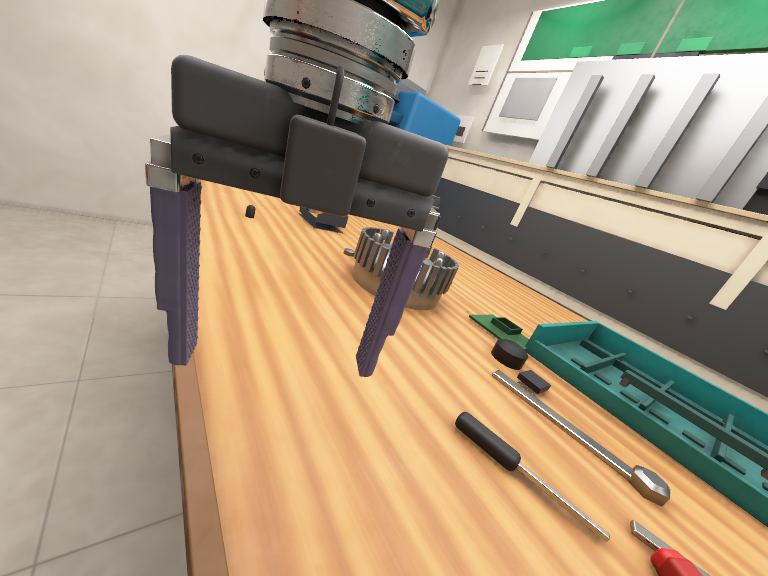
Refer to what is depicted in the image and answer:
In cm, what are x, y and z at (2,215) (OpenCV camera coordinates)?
(-234.8, -44.6, 187.0)

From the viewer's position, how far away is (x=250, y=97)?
0.426ft

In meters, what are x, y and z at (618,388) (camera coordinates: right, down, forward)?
(0.556, 0.238, 0.720)

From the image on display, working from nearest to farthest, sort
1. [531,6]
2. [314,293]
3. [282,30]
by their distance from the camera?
[282,30] < [314,293] < [531,6]

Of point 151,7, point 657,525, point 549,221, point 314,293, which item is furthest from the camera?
point 151,7

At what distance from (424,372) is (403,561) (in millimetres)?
287

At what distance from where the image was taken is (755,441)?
28.18 inches

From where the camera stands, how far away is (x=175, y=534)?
0.805m

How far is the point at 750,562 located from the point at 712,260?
4.123ft

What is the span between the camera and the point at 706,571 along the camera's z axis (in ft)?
1.157

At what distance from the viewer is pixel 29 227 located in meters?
1.853

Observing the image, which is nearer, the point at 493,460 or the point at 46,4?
the point at 493,460

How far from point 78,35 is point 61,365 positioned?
80.49 inches

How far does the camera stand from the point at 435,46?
3031 mm

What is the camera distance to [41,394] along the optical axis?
1.007m

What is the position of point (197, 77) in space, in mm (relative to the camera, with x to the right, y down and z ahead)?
(-76, -85, 123)

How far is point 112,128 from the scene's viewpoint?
209.2cm

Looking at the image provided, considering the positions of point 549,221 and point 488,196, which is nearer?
point 549,221

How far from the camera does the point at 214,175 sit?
0.143m

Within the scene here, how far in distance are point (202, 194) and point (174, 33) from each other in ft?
6.143

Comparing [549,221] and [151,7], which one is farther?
[151,7]

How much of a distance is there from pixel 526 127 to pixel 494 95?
575 millimetres

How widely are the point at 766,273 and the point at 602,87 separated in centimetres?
110.0
